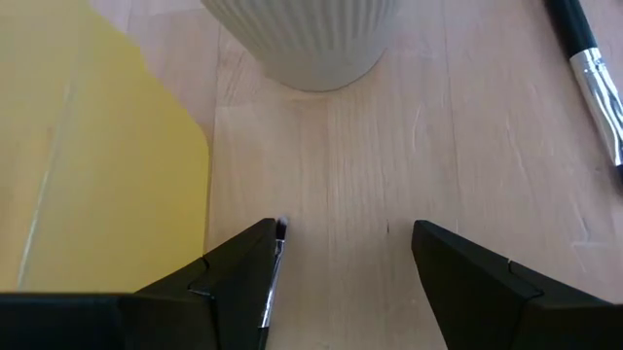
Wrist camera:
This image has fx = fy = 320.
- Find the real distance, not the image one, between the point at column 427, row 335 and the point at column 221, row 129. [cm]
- I'd say 11.3 centimetres.
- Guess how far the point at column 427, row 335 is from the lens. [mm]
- The depth is 110 millimetres.
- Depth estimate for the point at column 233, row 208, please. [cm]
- 12.8 centimetres.
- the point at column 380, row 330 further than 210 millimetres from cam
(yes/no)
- no
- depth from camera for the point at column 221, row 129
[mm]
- 135 millimetres or so.
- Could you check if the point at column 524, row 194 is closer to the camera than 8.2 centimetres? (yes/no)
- no
